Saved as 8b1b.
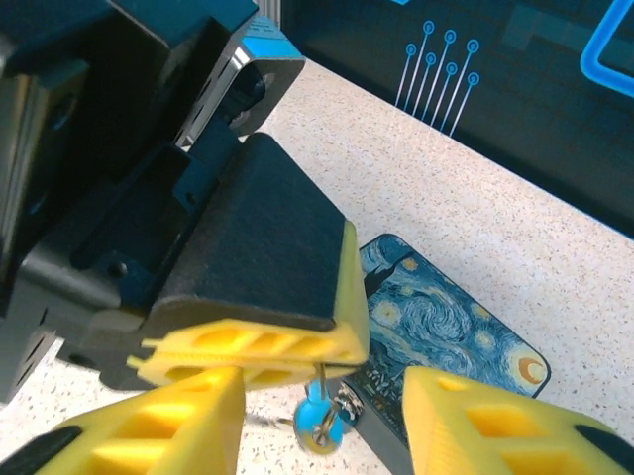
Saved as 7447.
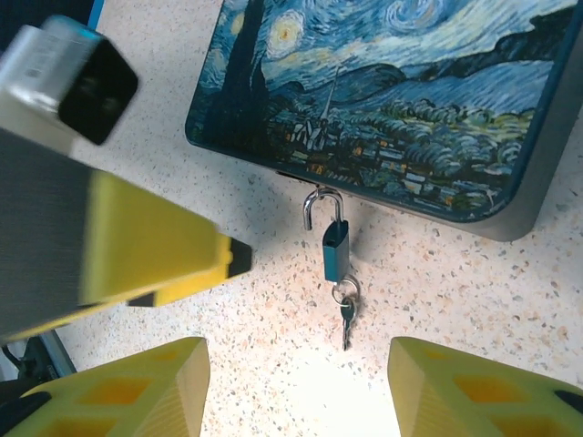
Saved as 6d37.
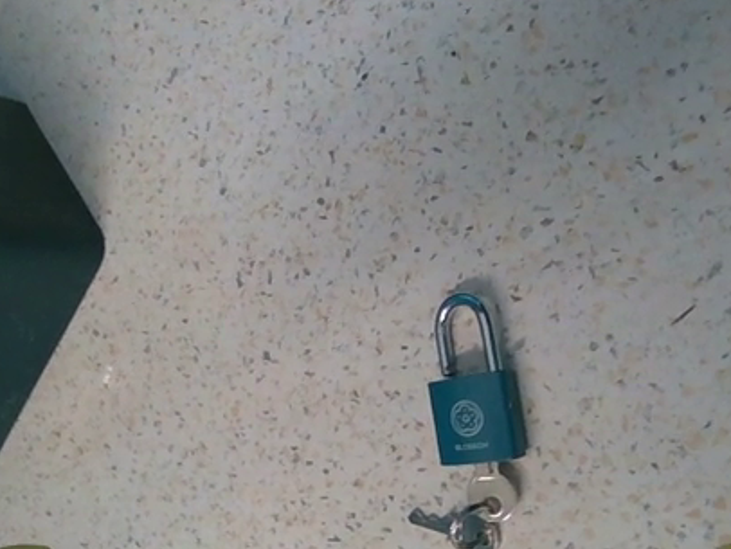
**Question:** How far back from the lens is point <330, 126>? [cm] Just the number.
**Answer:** 24.3

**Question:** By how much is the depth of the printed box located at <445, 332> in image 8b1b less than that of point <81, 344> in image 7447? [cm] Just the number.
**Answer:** 11.5

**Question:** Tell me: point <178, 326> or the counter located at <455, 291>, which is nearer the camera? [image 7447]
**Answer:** counter located at <455, 291>

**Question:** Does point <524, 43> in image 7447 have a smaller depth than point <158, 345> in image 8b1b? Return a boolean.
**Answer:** False

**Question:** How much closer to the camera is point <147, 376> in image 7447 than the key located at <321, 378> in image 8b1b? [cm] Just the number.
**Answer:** 4.1

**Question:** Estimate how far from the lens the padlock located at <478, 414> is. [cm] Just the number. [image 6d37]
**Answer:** 19.0

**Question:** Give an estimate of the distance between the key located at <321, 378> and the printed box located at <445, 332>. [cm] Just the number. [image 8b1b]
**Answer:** 21.4

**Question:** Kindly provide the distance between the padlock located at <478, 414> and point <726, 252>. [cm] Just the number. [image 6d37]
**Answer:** 7.4

